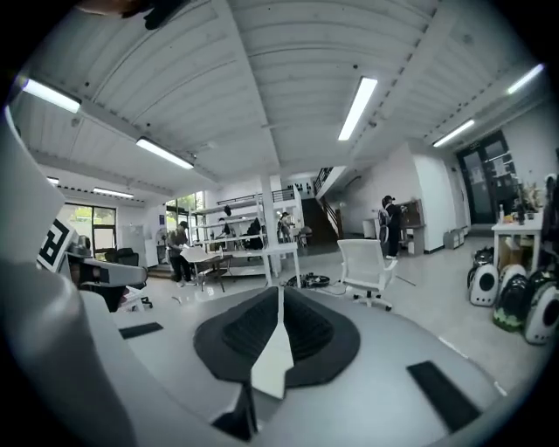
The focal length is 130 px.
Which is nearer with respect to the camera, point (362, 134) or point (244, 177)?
point (362, 134)

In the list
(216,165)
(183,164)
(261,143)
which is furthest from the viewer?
(216,165)

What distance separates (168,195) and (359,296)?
19.238ft

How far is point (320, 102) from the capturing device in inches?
62.60

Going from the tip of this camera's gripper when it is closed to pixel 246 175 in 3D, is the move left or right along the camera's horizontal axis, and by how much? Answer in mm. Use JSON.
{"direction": "left", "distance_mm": 982}

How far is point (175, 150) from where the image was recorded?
6.720 ft

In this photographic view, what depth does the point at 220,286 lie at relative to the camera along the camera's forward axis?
2.615 meters

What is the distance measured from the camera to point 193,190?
386.4 centimetres

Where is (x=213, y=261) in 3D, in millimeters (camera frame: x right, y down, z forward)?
(-1303, 747, 2312)

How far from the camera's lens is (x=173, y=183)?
3381 mm

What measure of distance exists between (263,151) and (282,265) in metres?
2.945

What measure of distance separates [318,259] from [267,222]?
5.466 ft

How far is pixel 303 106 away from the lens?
66.23 inches

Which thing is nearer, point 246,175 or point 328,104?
point 328,104

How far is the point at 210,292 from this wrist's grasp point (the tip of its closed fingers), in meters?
3.025

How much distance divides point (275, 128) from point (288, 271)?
10.428 ft

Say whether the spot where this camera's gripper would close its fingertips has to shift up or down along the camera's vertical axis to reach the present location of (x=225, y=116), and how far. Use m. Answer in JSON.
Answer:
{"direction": "up", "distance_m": 1.719}

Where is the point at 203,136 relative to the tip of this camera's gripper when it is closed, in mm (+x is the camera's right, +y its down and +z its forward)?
(-1428, -1627, 1843)

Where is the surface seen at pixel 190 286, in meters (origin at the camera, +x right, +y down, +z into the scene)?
(-2.199, 1.560, 2.643)

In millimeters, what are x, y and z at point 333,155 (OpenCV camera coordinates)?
(1421, -1840, 3269)

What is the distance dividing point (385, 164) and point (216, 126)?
4516 millimetres

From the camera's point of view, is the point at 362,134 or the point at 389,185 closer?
the point at 362,134

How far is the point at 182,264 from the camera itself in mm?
3011

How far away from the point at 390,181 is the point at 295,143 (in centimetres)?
302.1

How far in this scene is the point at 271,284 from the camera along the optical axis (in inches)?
88.10

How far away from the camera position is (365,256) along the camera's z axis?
1.143 meters

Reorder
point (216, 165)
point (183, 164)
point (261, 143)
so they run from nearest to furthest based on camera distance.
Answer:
point (183, 164) → point (261, 143) → point (216, 165)
